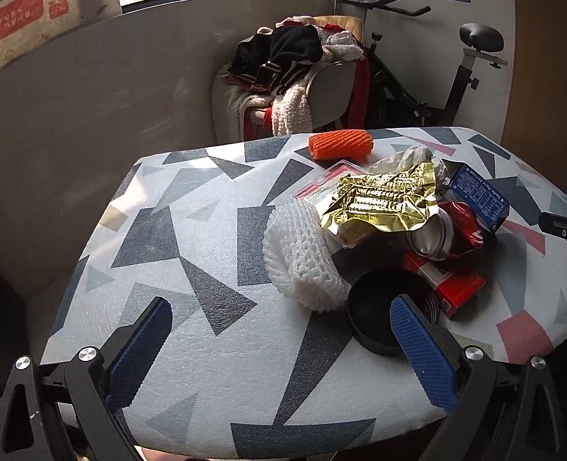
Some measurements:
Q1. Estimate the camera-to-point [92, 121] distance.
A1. Approximately 82.9 centimetres.

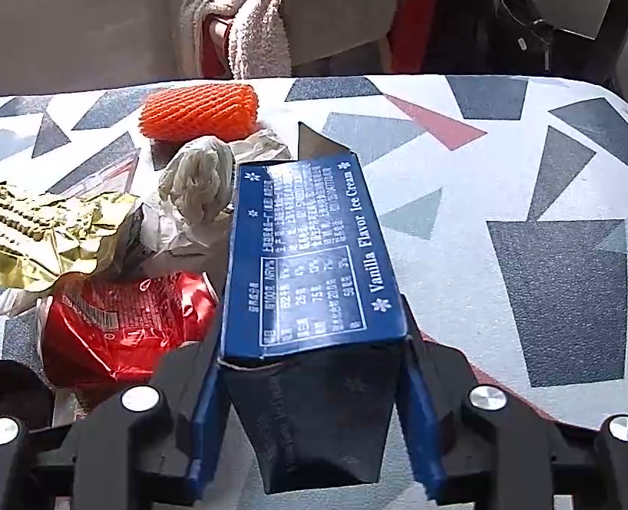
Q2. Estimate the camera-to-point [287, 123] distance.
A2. Approximately 45.9 centimetres.

